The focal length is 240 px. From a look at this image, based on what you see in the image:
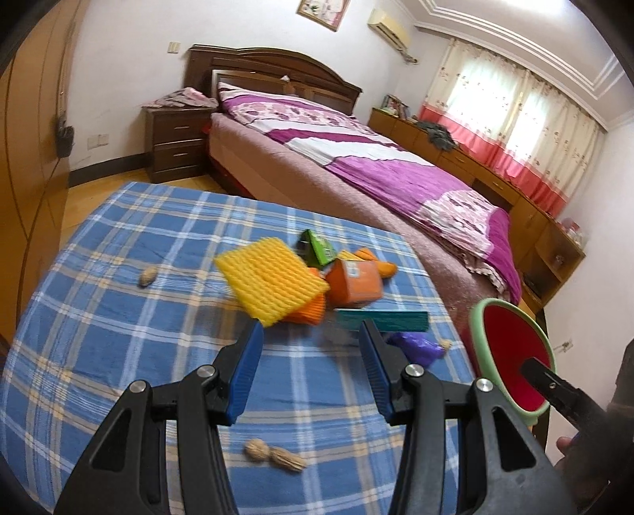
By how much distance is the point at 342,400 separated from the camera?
7.71 inches

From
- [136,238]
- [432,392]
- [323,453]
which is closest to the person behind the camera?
[432,392]

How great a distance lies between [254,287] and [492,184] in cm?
311.7

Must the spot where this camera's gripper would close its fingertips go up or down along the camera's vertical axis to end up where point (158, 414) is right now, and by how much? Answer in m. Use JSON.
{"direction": "down", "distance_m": 0.019}

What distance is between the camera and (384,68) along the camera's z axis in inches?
96.94

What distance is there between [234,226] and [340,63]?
108.92 inches

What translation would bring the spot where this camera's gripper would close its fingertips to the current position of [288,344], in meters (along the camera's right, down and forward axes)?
(-0.025, 0.045, 0.095)

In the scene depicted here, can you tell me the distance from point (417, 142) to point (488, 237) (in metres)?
2.42

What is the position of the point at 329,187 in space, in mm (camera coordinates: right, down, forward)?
(58, -285, 903)

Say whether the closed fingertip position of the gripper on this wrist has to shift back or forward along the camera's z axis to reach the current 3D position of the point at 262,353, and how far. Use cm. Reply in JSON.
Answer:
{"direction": "forward", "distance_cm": 8.0}

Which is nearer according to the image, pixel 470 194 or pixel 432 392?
pixel 432 392

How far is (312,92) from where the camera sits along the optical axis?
2.02 metres

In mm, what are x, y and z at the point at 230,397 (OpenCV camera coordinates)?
(-27, 44, 67)

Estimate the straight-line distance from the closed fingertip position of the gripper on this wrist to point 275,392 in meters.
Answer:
0.10

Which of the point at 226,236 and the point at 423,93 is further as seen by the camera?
the point at 423,93

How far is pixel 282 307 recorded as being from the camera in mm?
197

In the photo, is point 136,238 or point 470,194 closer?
point 136,238

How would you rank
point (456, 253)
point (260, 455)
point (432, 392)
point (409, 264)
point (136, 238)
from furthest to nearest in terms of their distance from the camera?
point (456, 253), point (409, 264), point (136, 238), point (260, 455), point (432, 392)

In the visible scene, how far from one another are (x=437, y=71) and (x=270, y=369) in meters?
3.98

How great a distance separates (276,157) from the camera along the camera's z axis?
1035 millimetres

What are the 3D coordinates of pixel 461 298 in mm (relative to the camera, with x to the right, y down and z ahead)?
(465, 116, 661)

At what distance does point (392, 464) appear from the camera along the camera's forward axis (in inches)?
5.99

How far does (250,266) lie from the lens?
0.692 ft

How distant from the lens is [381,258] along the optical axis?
1.297 feet

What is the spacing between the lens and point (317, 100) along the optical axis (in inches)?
83.71

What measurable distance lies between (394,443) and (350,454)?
4.7 centimetres

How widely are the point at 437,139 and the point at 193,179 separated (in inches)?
108.05
